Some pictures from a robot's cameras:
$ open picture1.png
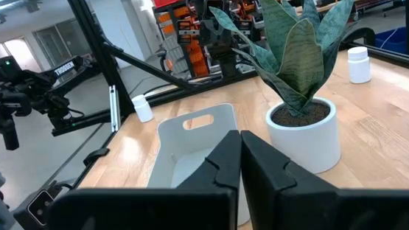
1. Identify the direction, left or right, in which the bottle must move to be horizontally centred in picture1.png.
left
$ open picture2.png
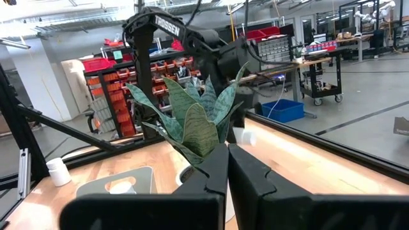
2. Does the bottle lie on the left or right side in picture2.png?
left
